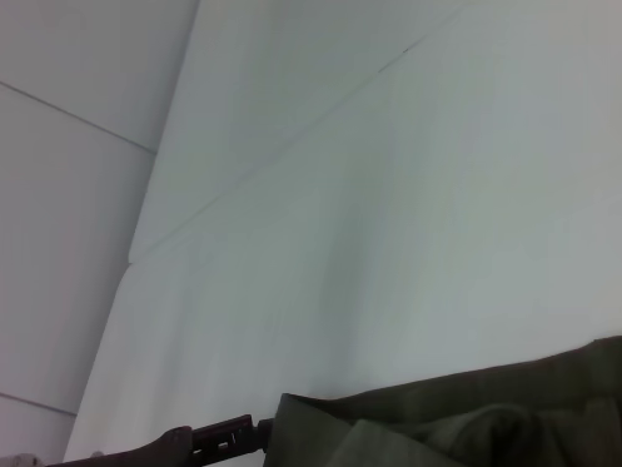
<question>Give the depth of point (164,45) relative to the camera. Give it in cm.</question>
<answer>~118.7 cm</answer>
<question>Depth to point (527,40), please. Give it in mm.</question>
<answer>~438 mm</answer>
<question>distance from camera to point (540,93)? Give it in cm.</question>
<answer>~41.1 cm</answer>
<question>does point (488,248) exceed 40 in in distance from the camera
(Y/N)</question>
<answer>N</answer>
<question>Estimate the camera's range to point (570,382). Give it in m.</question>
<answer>~0.308 m</answer>
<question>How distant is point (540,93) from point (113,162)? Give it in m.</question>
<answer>~0.790 m</answer>
